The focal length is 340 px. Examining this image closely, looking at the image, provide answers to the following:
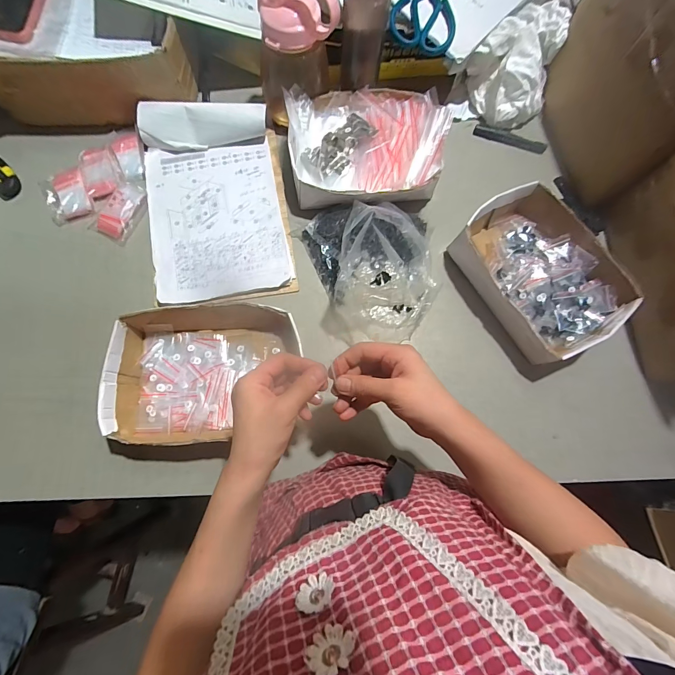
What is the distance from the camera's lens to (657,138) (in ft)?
1.645

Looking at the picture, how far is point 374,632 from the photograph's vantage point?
18.6cm

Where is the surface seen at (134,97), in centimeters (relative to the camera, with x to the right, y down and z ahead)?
(-33.1, -39.0, 54.6)

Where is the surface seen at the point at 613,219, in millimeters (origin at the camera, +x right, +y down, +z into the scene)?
(480, -205, 605)

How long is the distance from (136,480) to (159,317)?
0.745 feet

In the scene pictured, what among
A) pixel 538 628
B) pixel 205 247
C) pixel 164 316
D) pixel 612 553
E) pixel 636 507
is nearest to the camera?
pixel 538 628

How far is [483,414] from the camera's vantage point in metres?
0.530

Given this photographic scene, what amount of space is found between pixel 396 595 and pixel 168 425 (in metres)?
0.373

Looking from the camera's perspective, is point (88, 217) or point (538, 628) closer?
point (538, 628)

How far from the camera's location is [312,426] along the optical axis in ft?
1.571

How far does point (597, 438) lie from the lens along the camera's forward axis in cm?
51.1

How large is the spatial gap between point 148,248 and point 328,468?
0.443 metres

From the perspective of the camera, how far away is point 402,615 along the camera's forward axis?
0.191m

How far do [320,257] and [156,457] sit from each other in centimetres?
38.1

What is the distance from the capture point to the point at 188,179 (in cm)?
56.9

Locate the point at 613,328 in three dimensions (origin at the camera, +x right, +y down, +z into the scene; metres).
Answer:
(0.387, -0.013, 0.486)

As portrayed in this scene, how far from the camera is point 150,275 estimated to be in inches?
20.67

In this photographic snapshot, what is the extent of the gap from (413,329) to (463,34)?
0.500m

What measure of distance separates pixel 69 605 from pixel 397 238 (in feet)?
4.911

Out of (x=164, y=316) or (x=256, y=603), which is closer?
(x=256, y=603)

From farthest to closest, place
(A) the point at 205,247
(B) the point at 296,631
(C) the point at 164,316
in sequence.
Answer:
(A) the point at 205,247
(C) the point at 164,316
(B) the point at 296,631

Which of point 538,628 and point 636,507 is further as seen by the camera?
point 636,507

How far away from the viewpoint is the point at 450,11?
1.867 feet
